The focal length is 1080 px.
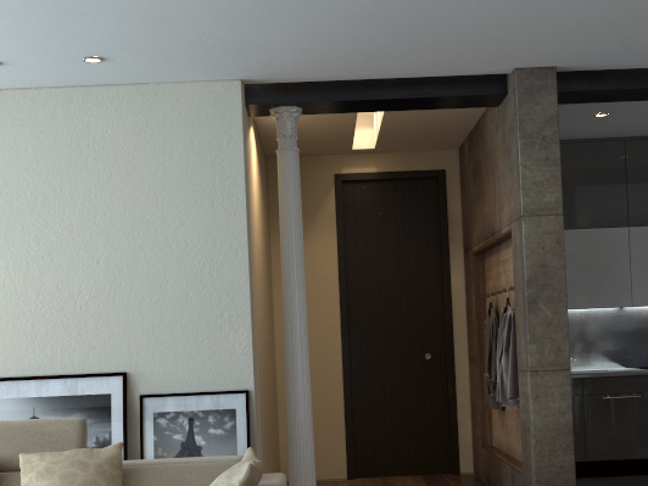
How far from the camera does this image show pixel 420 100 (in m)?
7.48

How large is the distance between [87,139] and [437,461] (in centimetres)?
464

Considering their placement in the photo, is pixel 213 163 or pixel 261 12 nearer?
pixel 261 12

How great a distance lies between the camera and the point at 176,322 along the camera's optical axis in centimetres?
697

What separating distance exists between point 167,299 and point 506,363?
249cm

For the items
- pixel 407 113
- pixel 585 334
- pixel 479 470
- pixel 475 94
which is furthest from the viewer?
pixel 585 334

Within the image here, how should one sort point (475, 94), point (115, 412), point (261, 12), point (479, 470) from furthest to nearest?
1. point (479, 470)
2. point (475, 94)
3. point (115, 412)
4. point (261, 12)

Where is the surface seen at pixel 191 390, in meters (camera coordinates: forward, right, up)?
(6.93, -0.85, -0.95)

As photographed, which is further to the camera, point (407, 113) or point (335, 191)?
point (335, 191)

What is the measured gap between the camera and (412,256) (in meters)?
10.0

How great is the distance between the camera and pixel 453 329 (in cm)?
987

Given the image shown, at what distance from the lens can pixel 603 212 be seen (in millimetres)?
9731

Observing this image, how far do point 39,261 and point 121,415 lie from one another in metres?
1.13

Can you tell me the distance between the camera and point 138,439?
6897 millimetres

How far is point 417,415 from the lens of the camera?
9.89 m

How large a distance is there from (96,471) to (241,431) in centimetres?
175

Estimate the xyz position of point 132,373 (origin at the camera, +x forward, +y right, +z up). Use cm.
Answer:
(694, -123, -84)

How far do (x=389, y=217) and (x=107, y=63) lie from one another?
4.03m

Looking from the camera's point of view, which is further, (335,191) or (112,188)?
(335,191)

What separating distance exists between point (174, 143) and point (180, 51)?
82cm

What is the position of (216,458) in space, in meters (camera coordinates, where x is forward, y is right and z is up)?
(5.51, -0.56, -1.11)

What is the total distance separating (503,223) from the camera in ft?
25.3

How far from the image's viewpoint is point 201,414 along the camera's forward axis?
22.5ft
